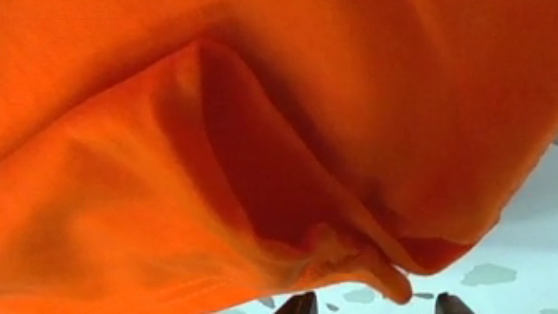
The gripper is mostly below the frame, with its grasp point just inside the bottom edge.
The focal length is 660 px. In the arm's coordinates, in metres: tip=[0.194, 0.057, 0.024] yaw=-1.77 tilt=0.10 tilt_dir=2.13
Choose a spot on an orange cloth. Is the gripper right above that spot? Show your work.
Orange cloth: at (168, 69)
Going straight down, the gripper lands at: (376, 286)
Error right in the picture: about -0.037 m
Error up in the picture: about 0.056 m
Picture right, in the arm's axes = (cos(yaw), sin(yaw)) = (cos(-1.77), sin(-1.77)) = (-0.198, -0.980)
Picture up, in the arm's axes = (-sin(yaw), cos(yaw)) = (0.980, -0.198)
Move = error right * picture right + error up * picture up = -0.037 * (-0.198, -0.980) + 0.056 * (0.980, -0.198) = (0.062, 0.025) m
New position = tip + move = (0.194, 0.057) + (0.062, 0.025) = (0.256, 0.082) m
Distance to move = sqrt(0.062^2 + 0.025^2) = 0.067 m
Lined up (within 0.02 m)? 0.067 >= 0.02, so no
